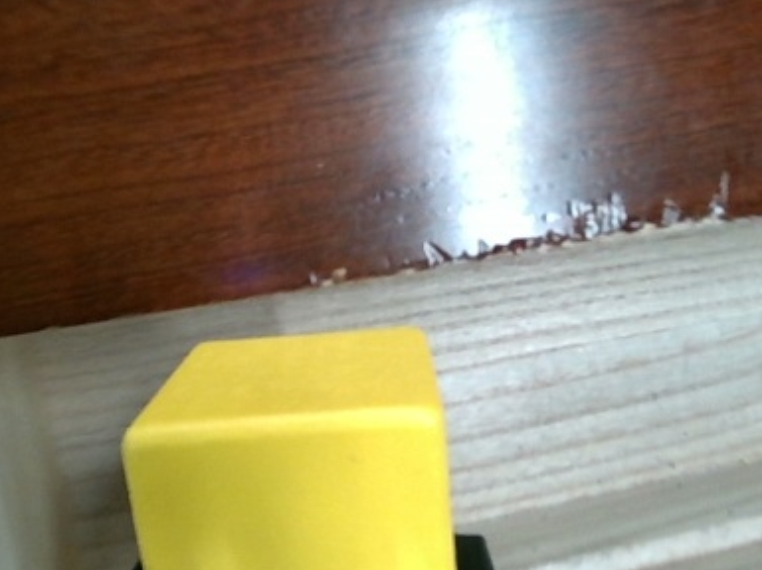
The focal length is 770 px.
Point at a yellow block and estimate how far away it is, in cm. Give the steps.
Position in the image: (289, 499)
Opposite edges: (137, 529), (449, 505)
Size in the image = sqrt((449 - 137)^2 + (529 - 505)^2) = 313 px
Actual size ≈ 4.9 cm
Distance = focal length * actual size / size in the image = 770 * 4.9 / 313 = 12.1 cm
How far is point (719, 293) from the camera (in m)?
0.274
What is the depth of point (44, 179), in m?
0.159
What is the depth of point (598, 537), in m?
0.245
